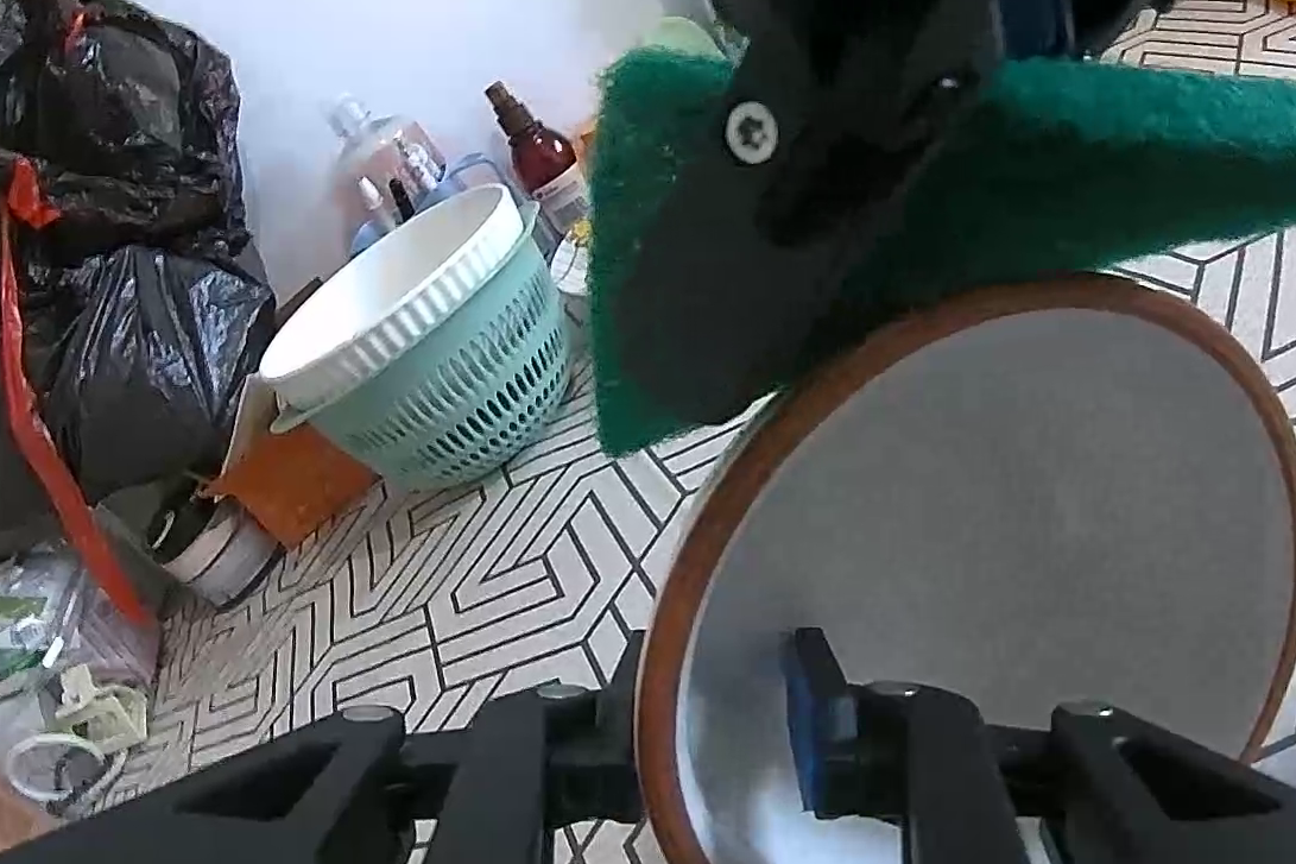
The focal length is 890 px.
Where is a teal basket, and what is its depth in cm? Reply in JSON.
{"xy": [479, 386], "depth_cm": 36.0}
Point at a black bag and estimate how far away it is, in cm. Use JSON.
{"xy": [96, 107], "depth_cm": 41.6}
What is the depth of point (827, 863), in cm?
11.8
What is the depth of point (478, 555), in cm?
35.7
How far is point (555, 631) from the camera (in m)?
0.293
